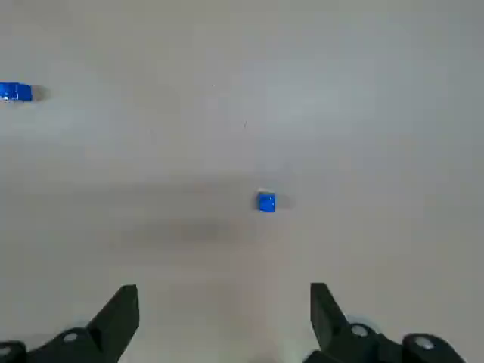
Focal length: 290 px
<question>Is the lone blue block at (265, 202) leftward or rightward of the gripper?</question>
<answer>right</answer>
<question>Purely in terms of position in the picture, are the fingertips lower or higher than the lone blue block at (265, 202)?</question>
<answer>lower</answer>
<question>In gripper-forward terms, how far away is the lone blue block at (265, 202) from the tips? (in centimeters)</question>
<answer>41.7 centimeters</answer>
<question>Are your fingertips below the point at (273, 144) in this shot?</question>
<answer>yes</answer>
